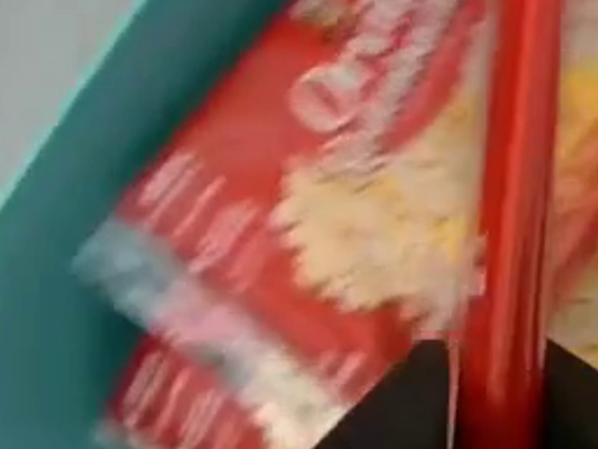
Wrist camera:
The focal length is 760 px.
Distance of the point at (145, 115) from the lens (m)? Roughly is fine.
0.21 metres, roughly.
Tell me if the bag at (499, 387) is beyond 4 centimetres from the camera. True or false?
true
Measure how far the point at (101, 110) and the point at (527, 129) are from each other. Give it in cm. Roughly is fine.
It's about 14 centimetres.
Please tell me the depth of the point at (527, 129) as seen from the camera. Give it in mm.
Around 86 millimetres.
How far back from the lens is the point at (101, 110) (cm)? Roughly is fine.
I'd say 20 centimetres.
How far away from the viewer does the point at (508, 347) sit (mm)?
Close to 82 millimetres.
